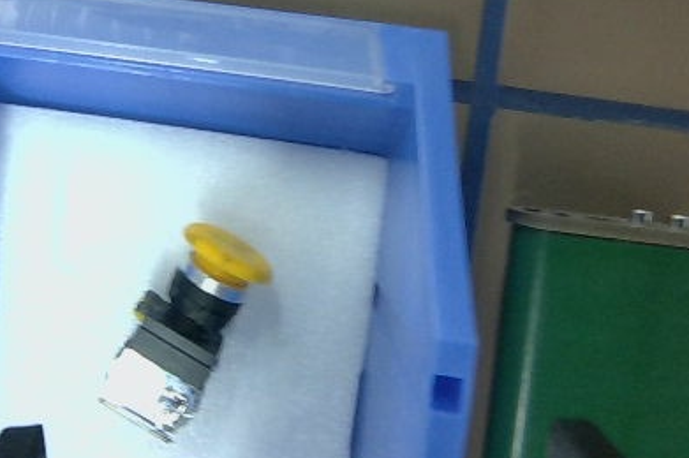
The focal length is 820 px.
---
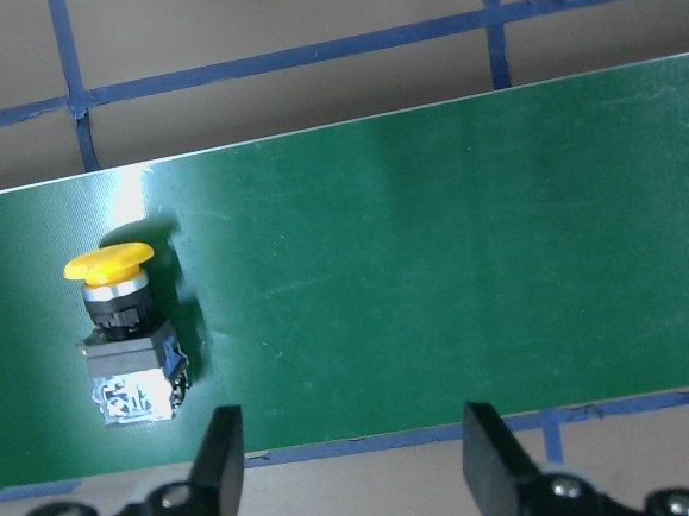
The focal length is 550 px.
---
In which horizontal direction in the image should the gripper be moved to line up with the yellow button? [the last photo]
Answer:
left
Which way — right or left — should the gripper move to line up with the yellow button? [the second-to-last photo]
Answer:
left
